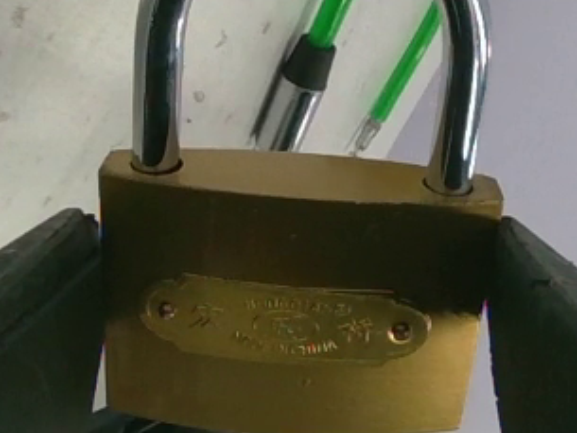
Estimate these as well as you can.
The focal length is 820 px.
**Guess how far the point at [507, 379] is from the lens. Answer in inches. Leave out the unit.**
4.7

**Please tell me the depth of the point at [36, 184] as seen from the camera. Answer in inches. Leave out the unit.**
9.3

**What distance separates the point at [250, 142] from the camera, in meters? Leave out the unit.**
0.388

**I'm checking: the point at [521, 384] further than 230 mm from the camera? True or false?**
false

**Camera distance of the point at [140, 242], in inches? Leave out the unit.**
5.3

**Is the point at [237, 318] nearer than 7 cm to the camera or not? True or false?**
false

